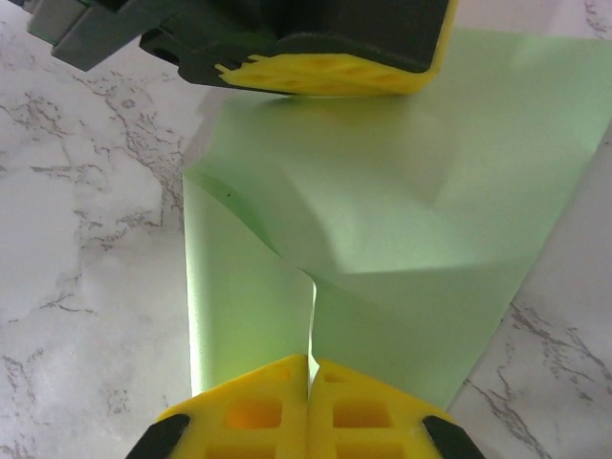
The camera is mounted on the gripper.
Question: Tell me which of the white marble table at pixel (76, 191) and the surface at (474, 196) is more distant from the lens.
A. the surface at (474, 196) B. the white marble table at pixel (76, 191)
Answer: B. the white marble table at pixel (76, 191)

